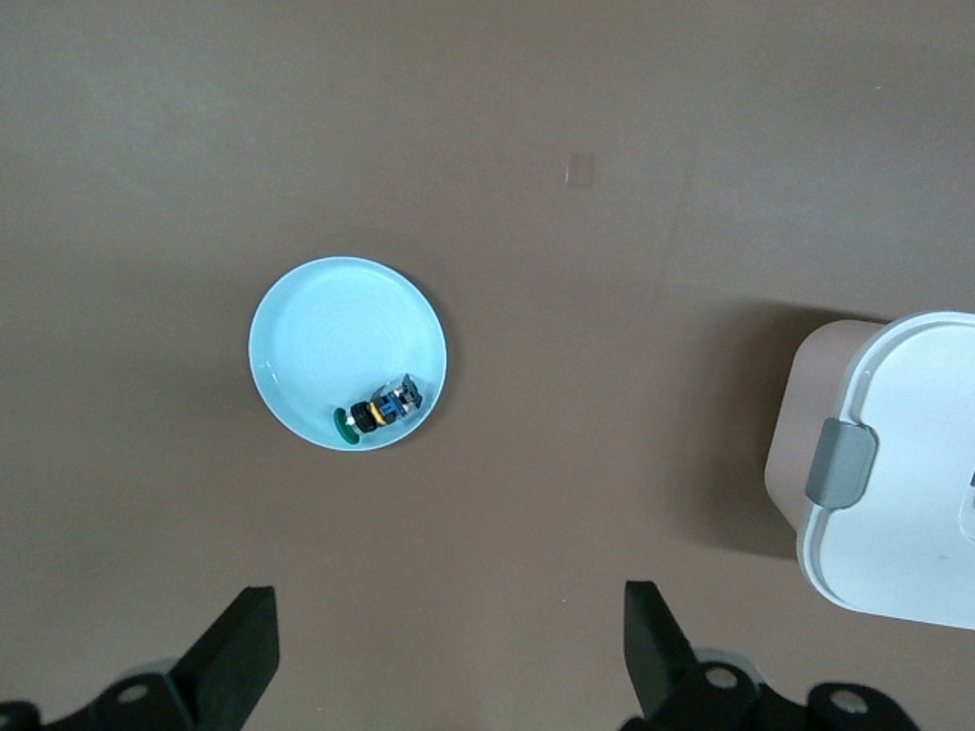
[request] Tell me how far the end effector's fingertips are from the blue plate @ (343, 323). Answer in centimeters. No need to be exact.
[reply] 43cm
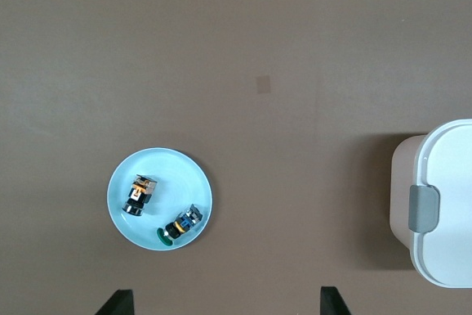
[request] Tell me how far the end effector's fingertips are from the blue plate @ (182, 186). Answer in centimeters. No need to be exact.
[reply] 43cm
